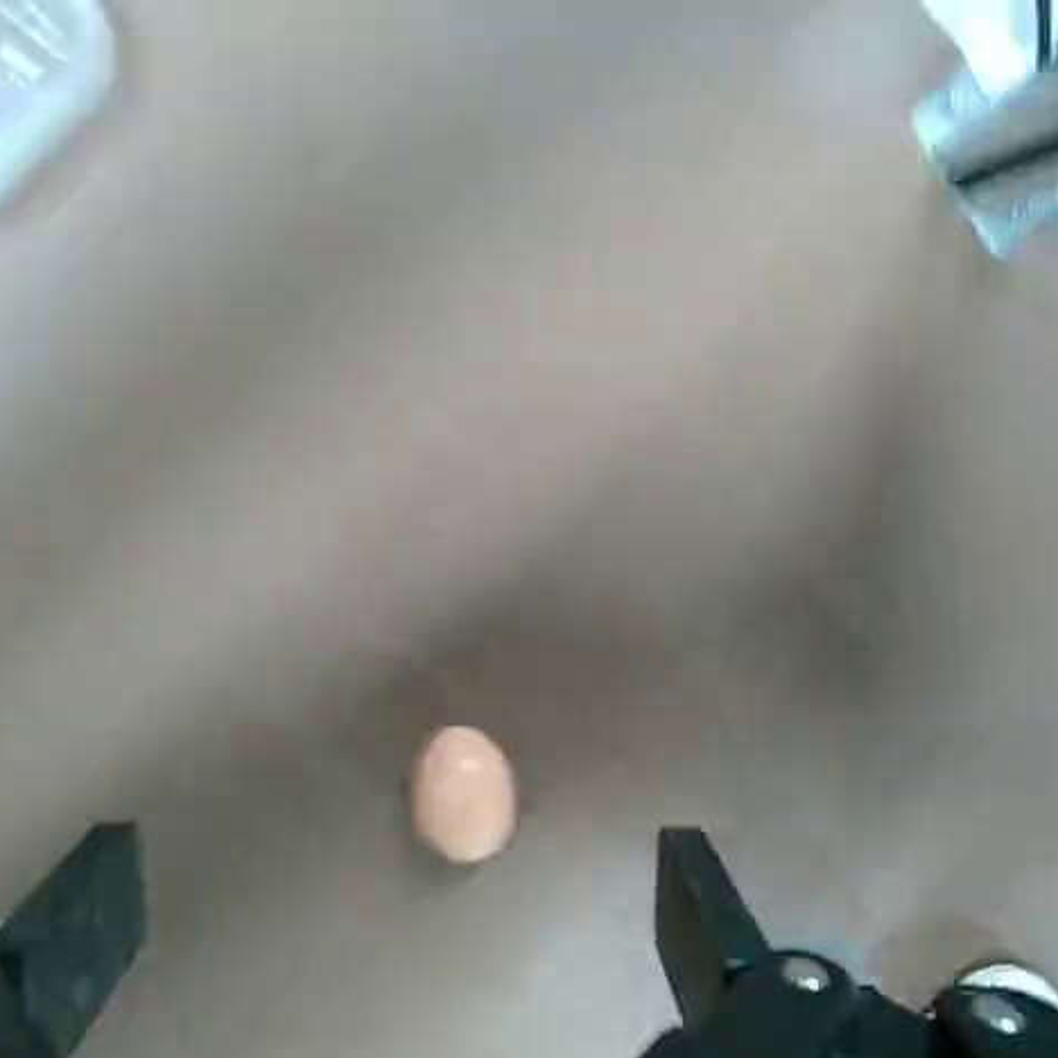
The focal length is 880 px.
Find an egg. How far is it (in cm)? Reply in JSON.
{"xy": [464, 792], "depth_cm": 38.4}
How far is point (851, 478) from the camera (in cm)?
40.7
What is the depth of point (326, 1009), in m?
0.390
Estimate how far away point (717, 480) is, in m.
0.396
